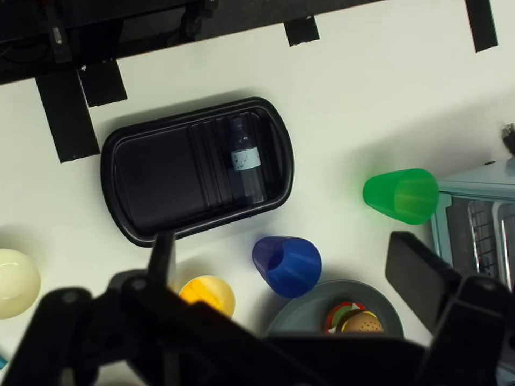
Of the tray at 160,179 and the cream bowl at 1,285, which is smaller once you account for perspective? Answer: cream bowl
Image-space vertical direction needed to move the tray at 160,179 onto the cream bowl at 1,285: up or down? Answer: down
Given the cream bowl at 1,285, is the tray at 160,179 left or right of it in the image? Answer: right
